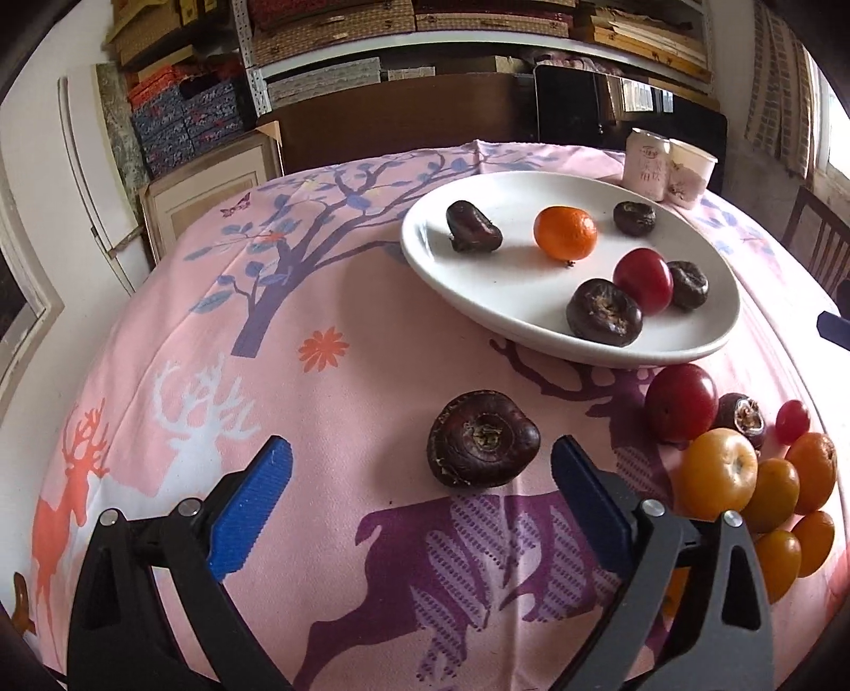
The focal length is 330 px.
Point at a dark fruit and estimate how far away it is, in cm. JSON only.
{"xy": [482, 440], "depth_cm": 11.8}
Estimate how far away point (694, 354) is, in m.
0.11
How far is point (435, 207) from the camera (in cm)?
24.5
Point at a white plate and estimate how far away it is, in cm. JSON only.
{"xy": [515, 291], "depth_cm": 19.7}
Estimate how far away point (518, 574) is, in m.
0.10
